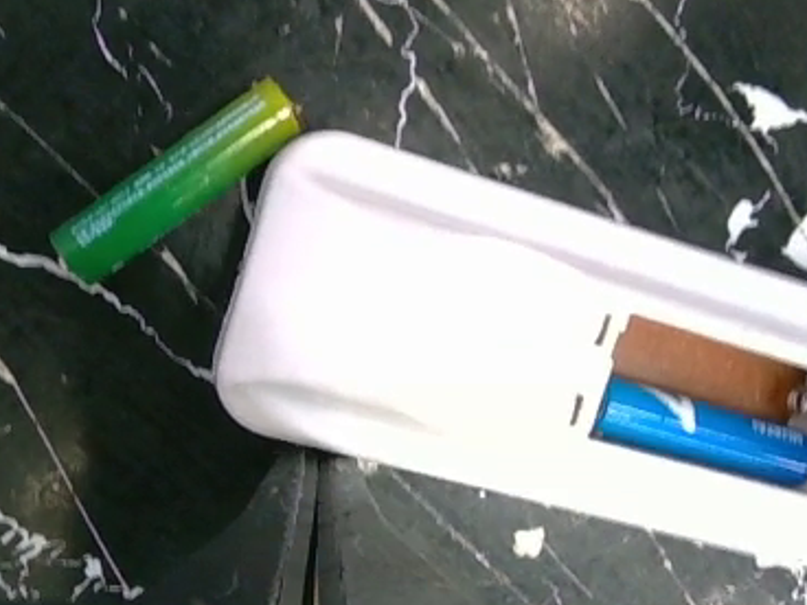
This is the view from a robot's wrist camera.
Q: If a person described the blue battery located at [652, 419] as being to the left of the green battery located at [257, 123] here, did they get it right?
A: no
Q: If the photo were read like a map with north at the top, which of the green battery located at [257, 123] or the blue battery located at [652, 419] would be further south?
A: the blue battery
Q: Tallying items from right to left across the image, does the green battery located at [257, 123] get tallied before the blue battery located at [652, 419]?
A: no
